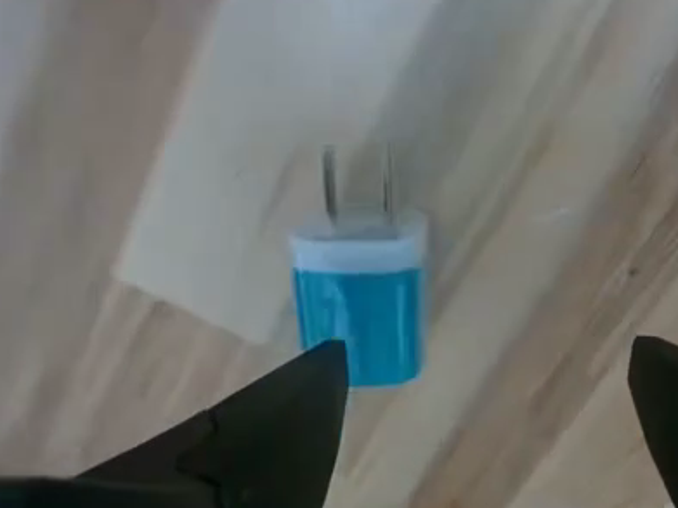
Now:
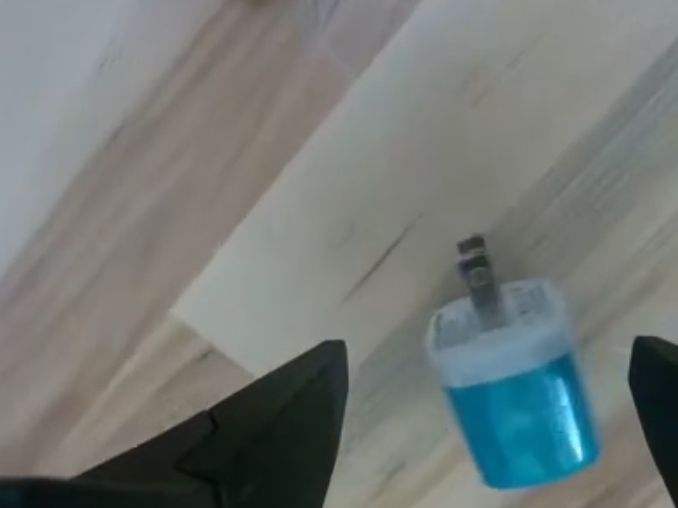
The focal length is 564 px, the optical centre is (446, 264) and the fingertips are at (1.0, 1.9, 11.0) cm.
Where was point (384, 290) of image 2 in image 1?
[290, 212]
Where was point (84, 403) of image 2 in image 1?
[67, 377]
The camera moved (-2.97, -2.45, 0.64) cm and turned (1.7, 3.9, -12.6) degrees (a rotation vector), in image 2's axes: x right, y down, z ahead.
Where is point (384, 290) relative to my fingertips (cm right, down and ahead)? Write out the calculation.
Match in image 1: (290, 212)
Lens distortion: small
Without the rotation = (290, 212) rotated by (-1.7, -3.9, 12.6) degrees = (262, 190)
Disparity in x = 262 - 384 = -122 px
Pixels from centre = 262 - 446 = -184 px
Depth = (focal length * move right - pixels from centre * move ahead) / disparity = (564 * (-2.97) - (-184) * 0.64) / (-122) = (-1675.08 - (-117.76)) / (-122) = -1557.32 / (-122) = 12.8 cm
Right of the camera = (x - centre x) * depth / focal length = (384 - 446) * 12.8 / 564 = -1.4 cm
Down from the camera = (y - centre y) * depth / focal length = (290 - 264) * 12.8 / 564 = 0.6 cm
From the fingertips = (right, down, depth) - fingertips = (-1.4, 0.6, 12.8) - (1.0, 1.9, 11.0) = (-2.4, -1.3, 1.8) cm
Between the fingers? no
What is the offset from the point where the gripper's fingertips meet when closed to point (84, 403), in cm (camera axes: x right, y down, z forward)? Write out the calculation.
Match in image 1: (67, 377)
Lens distortion: small
Without the rotation = (67, 377) rotated by (-1.7, -3.9, 12.6) degrees = (-12, 306)
Disparity in y = 306 - 403 = -97 px
Pixels from centre = 306 - 264 = 42 px
Depth = (focal length * move down - pixels from centre * move ahead) / disparity = (564 * (-2.45) - 42 * 0.64) / (-97) = (-1381.8 - 26.88) / (-97) = -1408.68 / (-97) = 14.5 cm
Right of the camera = (x - centre x) * depth / focal length = (84 - 446) * 14.5 / 564 = -9.3 cm
Down from the camera = (y - centre y) * depth / focal length = (403 - 264) * 14.5 / 564 = 3.6 cm
From the fingertips = (right, down, depth) - fingertips = (-9.3, 3.6, 14.5) - (1.0, 1.9, 11.0) = (-10.3, 1.7, 3.5) cm
Between the fingers? no
